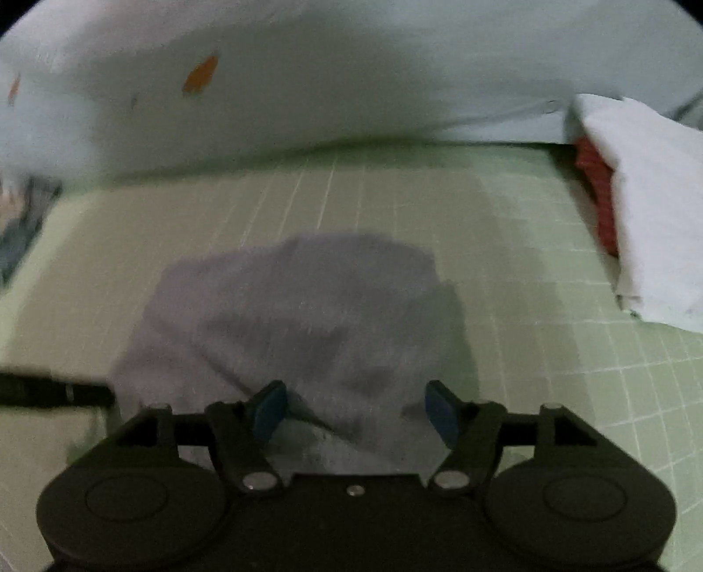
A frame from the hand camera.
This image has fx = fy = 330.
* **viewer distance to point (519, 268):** 10 inches
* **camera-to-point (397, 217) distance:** 12 inches
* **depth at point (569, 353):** 8 inches
